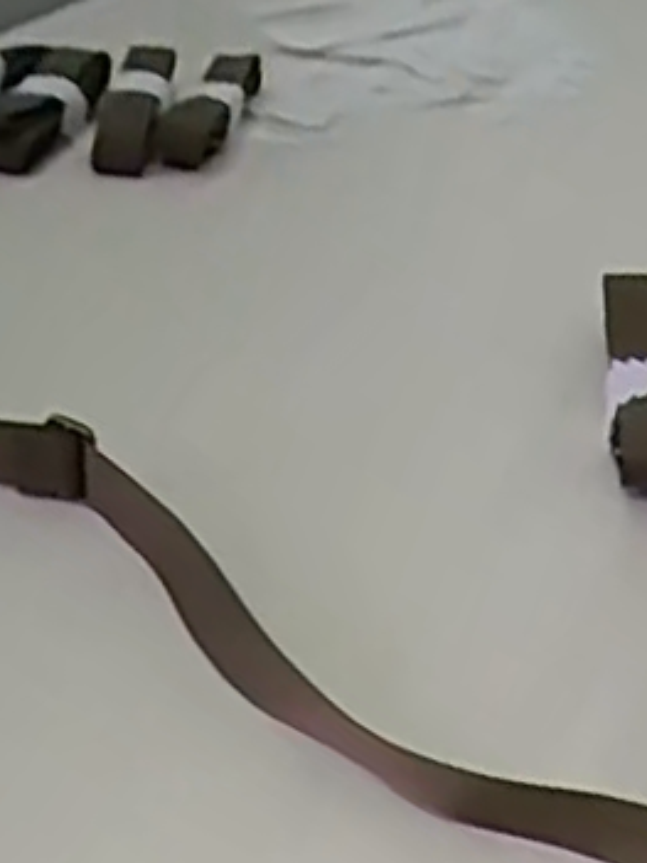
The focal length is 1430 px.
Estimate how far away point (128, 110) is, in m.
1.08
